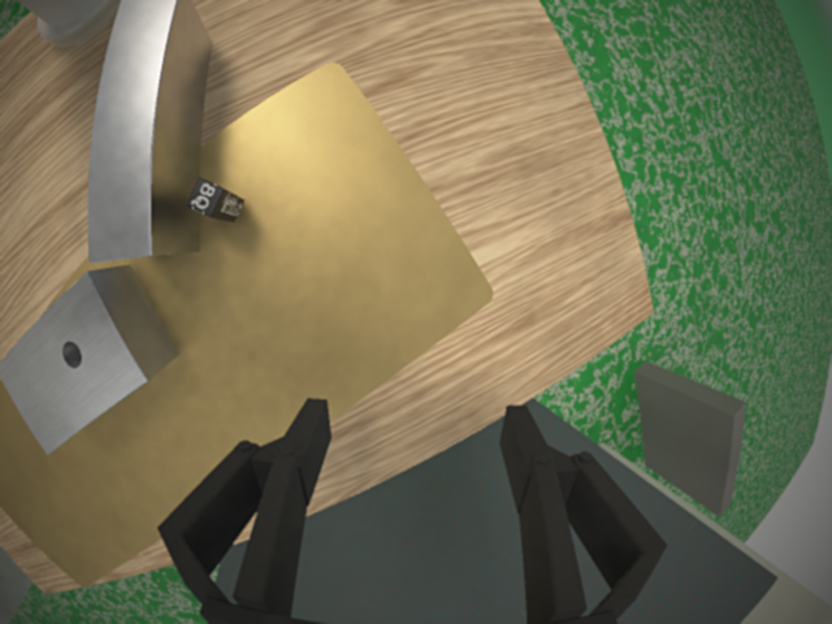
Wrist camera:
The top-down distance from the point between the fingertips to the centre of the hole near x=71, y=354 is 192 mm.
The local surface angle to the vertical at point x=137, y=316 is 0°.
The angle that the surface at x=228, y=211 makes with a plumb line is 0°.
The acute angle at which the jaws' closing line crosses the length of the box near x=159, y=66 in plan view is 88°.
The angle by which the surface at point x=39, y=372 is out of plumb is 90°.
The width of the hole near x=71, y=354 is 16 mm.
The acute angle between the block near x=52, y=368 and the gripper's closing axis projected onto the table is 29°.
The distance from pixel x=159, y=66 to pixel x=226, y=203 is 84 mm.
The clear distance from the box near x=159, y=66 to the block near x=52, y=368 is 16 mm.
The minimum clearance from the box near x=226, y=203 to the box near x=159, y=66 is 10 mm.
